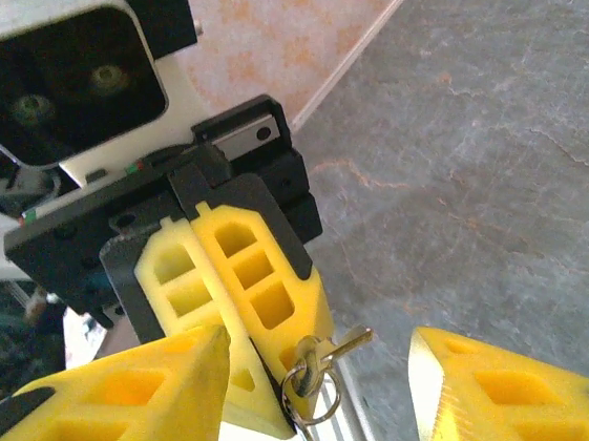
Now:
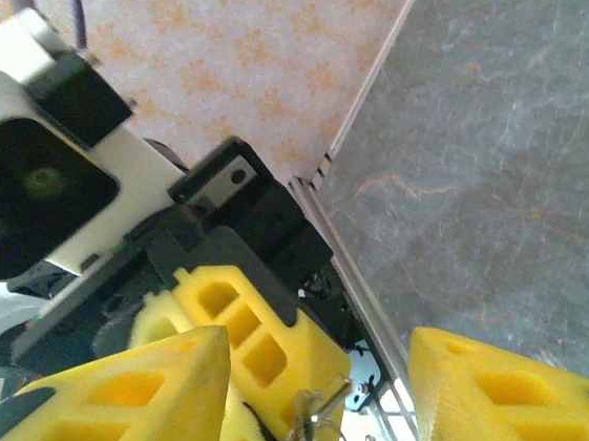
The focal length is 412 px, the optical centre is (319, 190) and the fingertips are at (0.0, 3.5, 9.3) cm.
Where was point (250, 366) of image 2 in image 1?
[257, 308]
